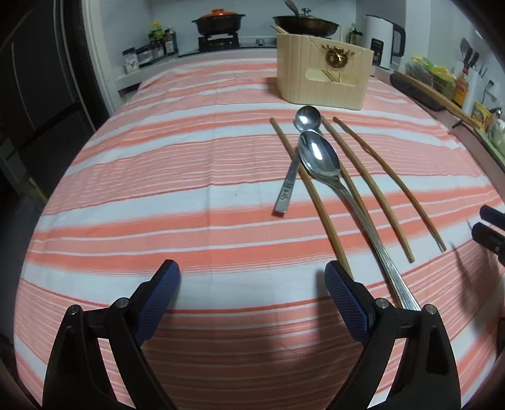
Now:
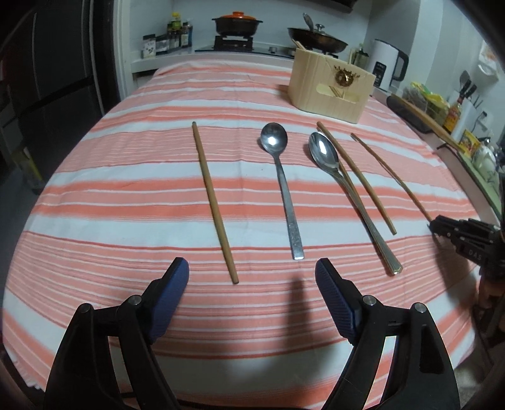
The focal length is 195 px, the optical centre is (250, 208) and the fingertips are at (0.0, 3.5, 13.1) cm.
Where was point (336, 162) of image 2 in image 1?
[335, 168]
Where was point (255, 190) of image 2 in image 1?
[226, 226]
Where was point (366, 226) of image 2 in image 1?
[377, 256]
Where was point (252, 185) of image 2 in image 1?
[222, 220]
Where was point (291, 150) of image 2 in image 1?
[278, 159]
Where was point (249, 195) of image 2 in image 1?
[217, 235]
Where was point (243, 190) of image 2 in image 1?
[210, 229]
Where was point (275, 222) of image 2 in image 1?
[254, 272]
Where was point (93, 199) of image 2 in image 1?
[68, 248]
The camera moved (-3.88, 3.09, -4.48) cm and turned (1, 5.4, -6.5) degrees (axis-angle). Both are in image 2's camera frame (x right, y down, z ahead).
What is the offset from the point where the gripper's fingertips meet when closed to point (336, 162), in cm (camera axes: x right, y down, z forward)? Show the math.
In image 1: (335, 168)
Lens distortion: too large to triangulate
Estimated depth ≈ 22.2 cm
Right of the camera ≈ 10.7 cm
Down from the camera ≈ -5.7 cm
From the fingertips = (right, down, depth) - fingertips = (10.7, -5.7, 22.2) - (0.0, 3.5, 13.1) = (10.7, -9.2, 9.1) cm
Between the fingers? no
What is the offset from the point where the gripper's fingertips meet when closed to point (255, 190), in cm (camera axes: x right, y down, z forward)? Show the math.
In image 1: (226, 226)
Lens distortion: small
Without the rotation = (226, 226) rotated by (-1, -5.4, 6.5) degrees = (205, 226)
Parallax in x = 205 - 255 = -50 px
Pixels from centre = 205 - 250 = -45 px
Depth = (focal length * move right - pixels from centre * move ahead) / parallax = (195 * (-3.88) - (-45) * (-4.48)) / (-50) = (-756.6 - 201.6) / (-50) = -958.2 / (-50) = 19.2 cm
Right of the camera = (x - centre x) * depth / focal length = (255 - 250) * 19.2 / 195 = 0.5 cm
Down from the camera = (y - centre y) * depth / focal length = (190 - 208) * 19.2 / 195 = -1.8 cm
From the fingertips = (right, down, depth) - fingertips = (0.5, -1.8, 19.2) - (0.0, 3.5, 13.1) = (0.5, -5.3, 6.1) cm
Between the fingers? no
